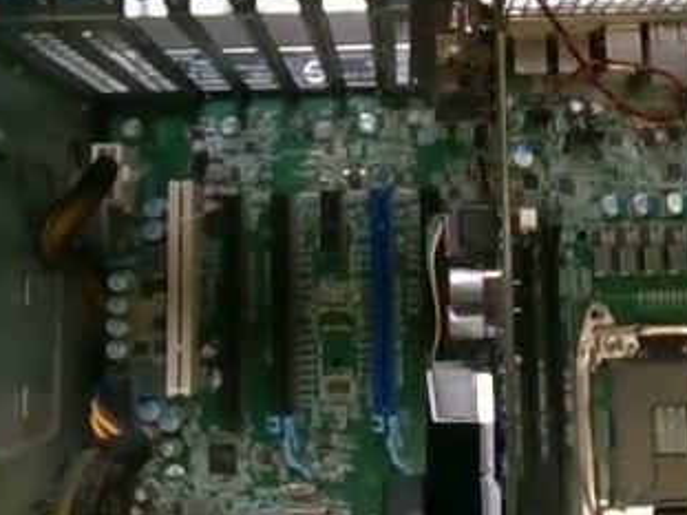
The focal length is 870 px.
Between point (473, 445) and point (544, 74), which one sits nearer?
point (473, 445)

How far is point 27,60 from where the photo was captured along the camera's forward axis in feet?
1.014

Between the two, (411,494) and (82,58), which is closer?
(411,494)

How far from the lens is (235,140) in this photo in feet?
1.219

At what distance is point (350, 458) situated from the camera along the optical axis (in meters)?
0.362

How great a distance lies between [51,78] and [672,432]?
0.921 feet

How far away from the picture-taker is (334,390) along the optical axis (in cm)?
36.3

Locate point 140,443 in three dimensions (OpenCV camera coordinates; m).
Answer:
(-0.069, 0.062, 0.307)

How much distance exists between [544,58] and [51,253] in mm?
205

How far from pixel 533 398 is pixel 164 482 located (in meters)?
0.153

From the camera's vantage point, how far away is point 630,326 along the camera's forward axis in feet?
1.153

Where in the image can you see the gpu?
(495, 295)

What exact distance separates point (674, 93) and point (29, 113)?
257 millimetres

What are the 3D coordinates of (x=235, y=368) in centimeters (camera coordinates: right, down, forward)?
(-4.4, 4.4, 36.3)

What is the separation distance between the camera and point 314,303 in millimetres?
366

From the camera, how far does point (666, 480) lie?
351mm

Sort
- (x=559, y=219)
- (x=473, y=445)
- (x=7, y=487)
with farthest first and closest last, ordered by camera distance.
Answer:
(x=559, y=219) → (x=7, y=487) → (x=473, y=445)

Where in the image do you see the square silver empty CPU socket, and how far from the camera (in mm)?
[663, 429], 352 mm

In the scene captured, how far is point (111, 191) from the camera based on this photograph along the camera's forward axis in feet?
1.153
